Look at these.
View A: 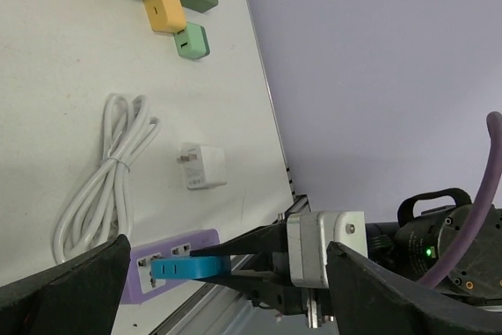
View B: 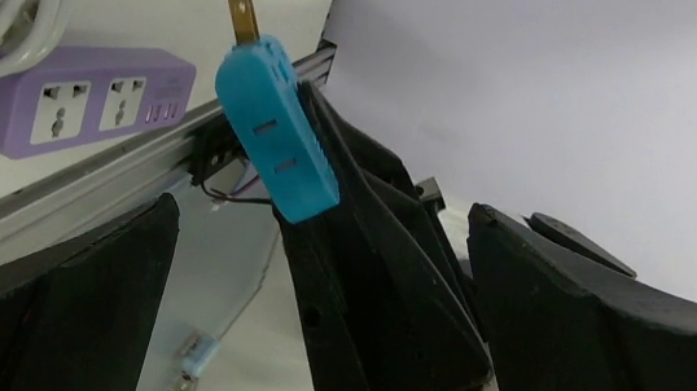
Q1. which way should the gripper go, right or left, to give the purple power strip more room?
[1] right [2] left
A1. [1] right

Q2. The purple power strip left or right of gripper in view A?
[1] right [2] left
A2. [2] left

